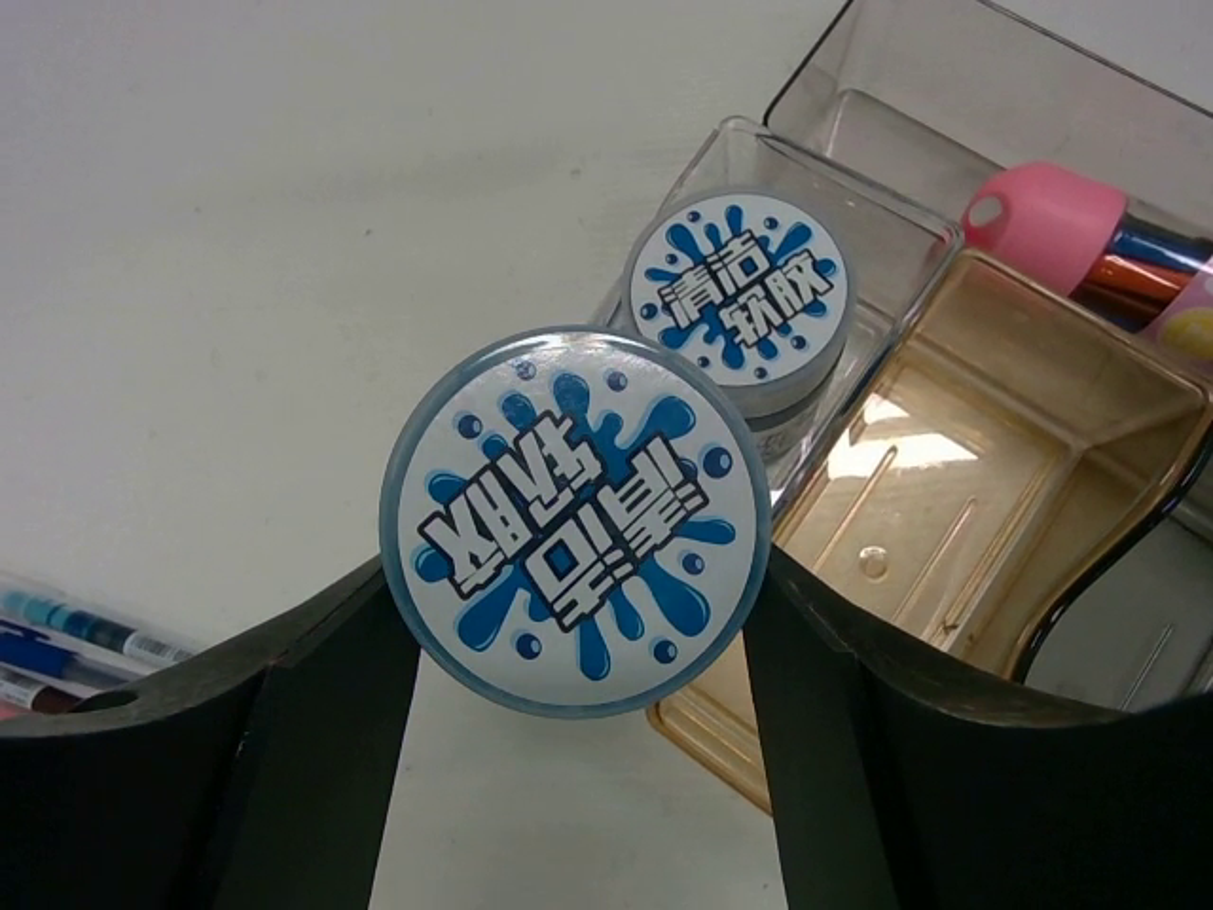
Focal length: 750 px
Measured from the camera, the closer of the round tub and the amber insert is the round tub.
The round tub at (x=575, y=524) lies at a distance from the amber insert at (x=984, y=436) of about 20.0 cm.
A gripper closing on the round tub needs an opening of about 6.2 cm.
